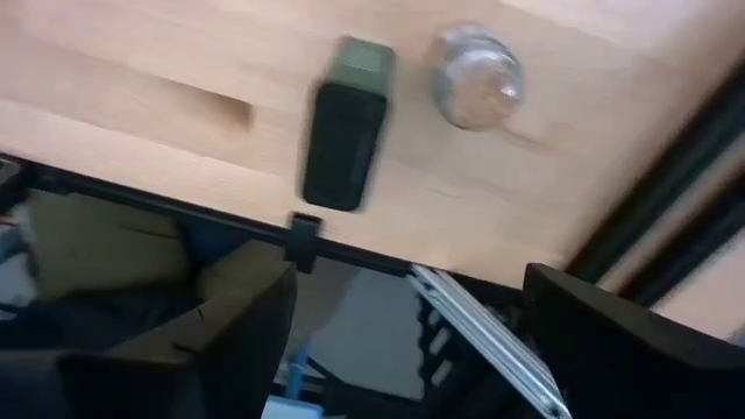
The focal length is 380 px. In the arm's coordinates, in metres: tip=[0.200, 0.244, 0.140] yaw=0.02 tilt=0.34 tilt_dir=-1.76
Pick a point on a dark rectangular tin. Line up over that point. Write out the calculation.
Dark rectangular tin: pixel (347, 139)
Spot straight below the gripper: (412, 86)
Error right in the picture ≈ -0.027 m
Error up in the picture ≈ 0.009 m (as if seen from straight overhead; perspective puts the point's pixel below the landing spot)
Picture right, in the arm's axes = (cos(yaw), sin(yaw)) = (cos(0.02), sin(0.02)) = (1.000, 0.020)
Picture up, in the arm's axes = (-sin(yaw), cos(yaw)) = (-0.020, 1.000)
Move = error right × picture right + error up × picture up = -0.027 × (1.000, 0.020) + 0.009 × (-0.020, 1.000) = (-0.027, 0.008) m
Target = tip + move = (0.200, 0.244) + (-0.027, 0.008) = (0.173, 0.252) m
Distance to move = √((-0.027)² + 0.008²) = 0.028 m
Lined up already (within 0.02 m)? 0.028 ≥ 0.02, so no
